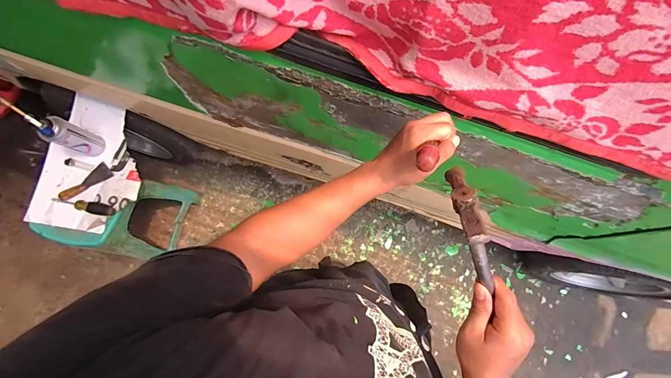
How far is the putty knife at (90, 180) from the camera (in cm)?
95.0
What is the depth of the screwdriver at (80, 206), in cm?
93.5
